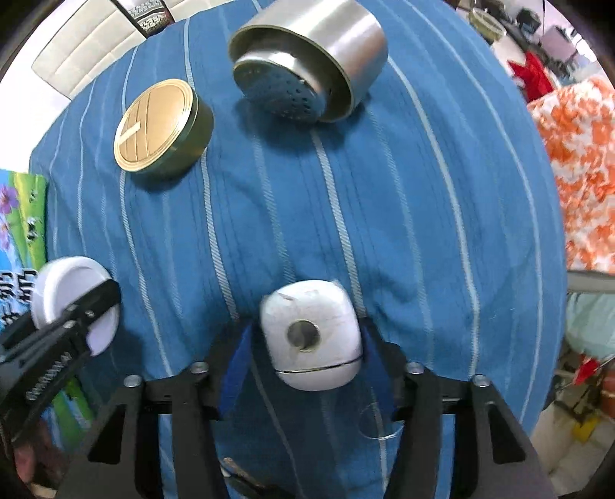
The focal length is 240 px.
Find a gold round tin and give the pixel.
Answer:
(161, 130)

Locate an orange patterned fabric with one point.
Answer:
[572,161]

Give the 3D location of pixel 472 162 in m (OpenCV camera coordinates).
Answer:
(0.089, -0.052, 0.095)

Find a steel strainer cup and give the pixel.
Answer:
(307, 65)

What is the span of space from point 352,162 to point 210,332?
0.11m

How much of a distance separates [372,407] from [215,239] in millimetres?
121

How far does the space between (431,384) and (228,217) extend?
0.359 feet

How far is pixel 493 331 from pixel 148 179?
0.22 meters

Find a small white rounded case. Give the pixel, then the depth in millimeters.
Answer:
(311, 334), 98 millimeters

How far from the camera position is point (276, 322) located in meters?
0.10

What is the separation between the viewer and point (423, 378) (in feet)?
0.22

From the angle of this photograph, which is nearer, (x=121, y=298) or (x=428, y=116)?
(x=428, y=116)

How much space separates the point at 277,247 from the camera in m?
0.11

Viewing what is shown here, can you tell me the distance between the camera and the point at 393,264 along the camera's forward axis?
0.10 m

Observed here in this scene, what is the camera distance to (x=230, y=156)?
10.6 cm

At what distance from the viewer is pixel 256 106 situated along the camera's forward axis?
10.4 centimetres

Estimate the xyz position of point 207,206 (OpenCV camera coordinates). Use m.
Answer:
(-0.048, -0.027, 0.109)

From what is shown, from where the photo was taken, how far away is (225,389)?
0.223 ft

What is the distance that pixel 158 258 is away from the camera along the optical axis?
113mm
